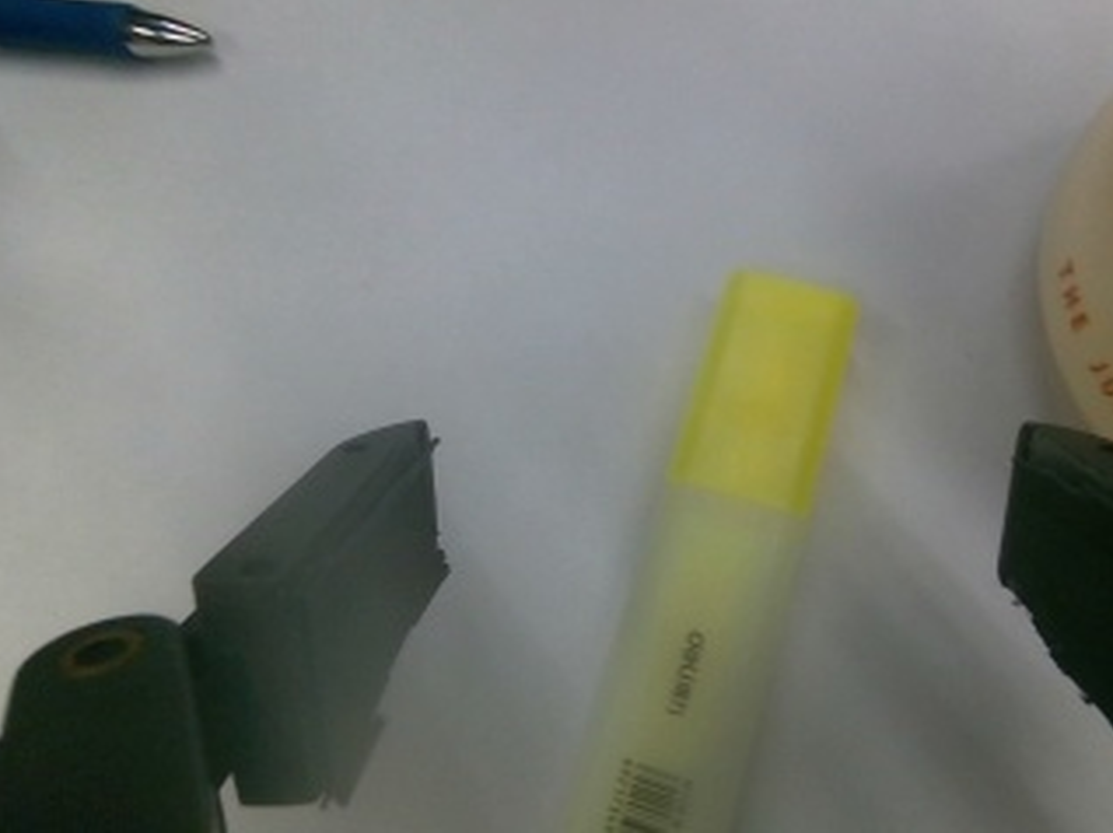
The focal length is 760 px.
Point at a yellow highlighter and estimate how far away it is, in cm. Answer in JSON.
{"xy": [733, 519], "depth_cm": 12.0}
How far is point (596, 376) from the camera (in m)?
0.144
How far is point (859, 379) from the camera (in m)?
0.141
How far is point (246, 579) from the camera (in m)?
0.063
